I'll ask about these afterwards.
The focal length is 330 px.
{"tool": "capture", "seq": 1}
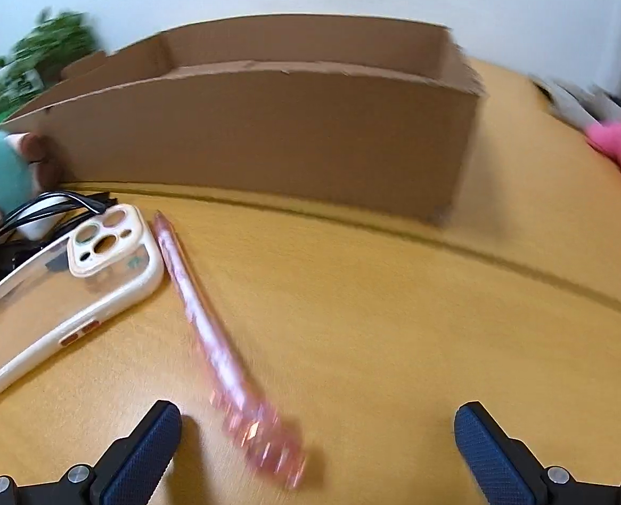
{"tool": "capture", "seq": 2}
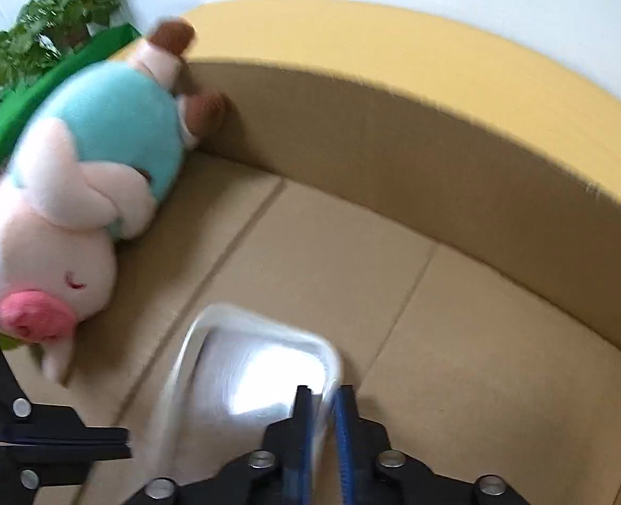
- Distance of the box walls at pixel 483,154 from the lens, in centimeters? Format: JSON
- {"result_cm": 11.6}
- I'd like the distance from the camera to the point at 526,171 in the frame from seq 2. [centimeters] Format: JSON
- {"result_cm": 10.8}
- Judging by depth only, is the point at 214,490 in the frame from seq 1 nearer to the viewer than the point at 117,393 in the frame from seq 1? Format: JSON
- {"result": true}
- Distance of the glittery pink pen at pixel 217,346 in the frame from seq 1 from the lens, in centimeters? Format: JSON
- {"result_cm": 11.4}
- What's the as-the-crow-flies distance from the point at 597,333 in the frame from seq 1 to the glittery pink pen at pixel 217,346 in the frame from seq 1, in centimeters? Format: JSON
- {"result_cm": 18.7}
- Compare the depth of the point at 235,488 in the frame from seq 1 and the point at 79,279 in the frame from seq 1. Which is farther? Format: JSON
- {"result": "point at 79,279 in the frame from seq 1"}
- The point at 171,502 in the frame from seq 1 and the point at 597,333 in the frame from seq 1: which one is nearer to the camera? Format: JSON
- {"result": "point at 171,502 in the frame from seq 1"}
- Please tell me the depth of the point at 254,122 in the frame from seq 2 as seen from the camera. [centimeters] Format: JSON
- {"result_cm": 17.8}
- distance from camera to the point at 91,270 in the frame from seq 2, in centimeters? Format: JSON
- {"result_cm": 14.5}
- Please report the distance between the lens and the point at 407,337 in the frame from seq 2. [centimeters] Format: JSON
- {"result_cm": 14.7}
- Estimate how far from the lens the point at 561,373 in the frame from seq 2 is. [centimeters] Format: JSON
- {"result_cm": 12.6}
